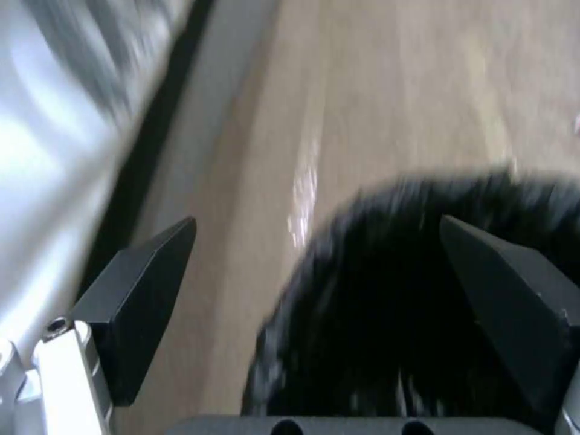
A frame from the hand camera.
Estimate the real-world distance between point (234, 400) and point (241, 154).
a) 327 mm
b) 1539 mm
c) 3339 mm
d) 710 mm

a

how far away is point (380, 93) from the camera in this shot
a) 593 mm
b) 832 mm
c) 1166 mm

a

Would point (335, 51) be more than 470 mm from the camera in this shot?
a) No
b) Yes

b

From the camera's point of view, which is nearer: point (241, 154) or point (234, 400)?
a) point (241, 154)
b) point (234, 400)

b

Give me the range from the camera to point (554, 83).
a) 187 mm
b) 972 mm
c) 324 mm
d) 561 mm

d

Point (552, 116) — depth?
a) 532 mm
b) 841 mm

a

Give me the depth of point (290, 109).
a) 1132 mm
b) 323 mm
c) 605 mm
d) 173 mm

c

